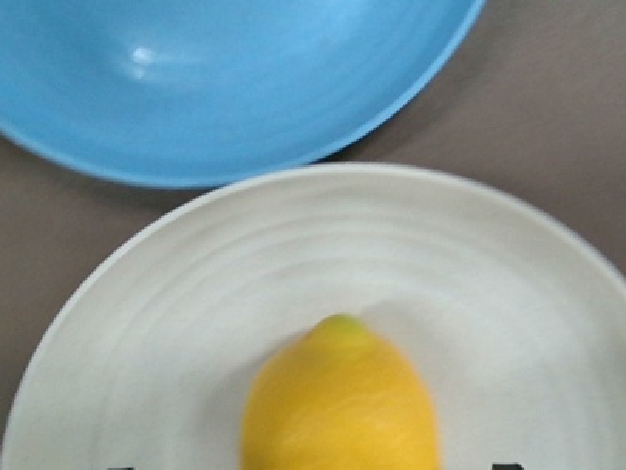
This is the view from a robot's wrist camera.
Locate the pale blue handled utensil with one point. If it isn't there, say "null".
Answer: null
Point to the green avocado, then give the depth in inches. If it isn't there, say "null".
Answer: null
How far into the scene is the lemon, counting from the camera? Tell me briefly. If it isn't there, say "null".
Answer: The lemon lies at roughly 6.7 inches from the camera.
